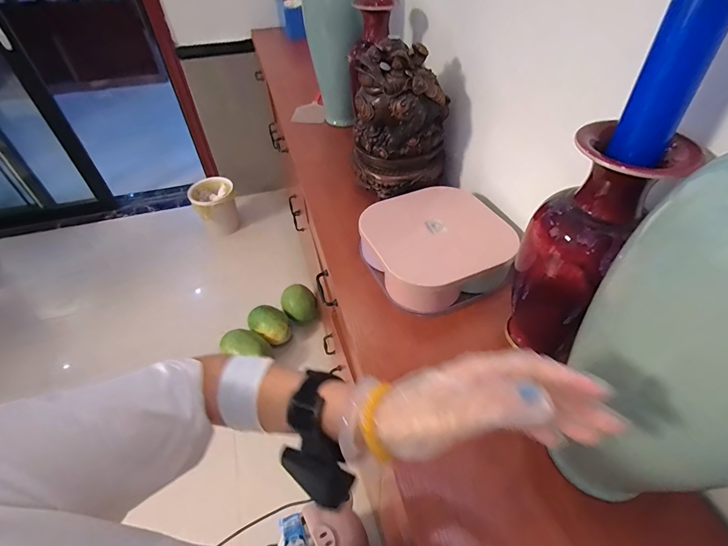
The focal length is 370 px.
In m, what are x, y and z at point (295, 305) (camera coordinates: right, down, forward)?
(-0.347, 0.166, 1.872)

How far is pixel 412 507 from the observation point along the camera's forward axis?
0.447m

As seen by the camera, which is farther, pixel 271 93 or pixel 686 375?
pixel 271 93

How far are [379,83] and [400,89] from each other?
4.2cm

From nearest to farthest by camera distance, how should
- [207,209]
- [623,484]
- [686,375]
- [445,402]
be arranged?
[445,402]
[686,375]
[623,484]
[207,209]

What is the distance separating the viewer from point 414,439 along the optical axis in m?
0.244

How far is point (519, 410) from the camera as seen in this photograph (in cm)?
21.6

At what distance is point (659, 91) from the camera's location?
33.9cm

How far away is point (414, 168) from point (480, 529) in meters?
0.662

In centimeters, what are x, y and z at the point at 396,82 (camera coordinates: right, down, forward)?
(6.2, -36.2, 70.1)

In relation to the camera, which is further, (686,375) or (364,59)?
(364,59)

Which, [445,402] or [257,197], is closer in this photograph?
[445,402]

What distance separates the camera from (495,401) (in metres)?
0.222

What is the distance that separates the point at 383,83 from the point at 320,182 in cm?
35.4

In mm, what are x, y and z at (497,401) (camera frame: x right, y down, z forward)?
(80, 77, 221)

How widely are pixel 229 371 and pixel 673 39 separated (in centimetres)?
48.9

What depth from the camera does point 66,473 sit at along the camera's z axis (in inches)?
8.92

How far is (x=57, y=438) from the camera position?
224 mm

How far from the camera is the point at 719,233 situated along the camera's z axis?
250mm

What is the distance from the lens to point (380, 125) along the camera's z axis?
76.7 centimetres

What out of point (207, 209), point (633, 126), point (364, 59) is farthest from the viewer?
point (207, 209)

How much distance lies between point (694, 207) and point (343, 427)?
298 mm

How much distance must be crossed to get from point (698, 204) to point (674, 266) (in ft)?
0.151
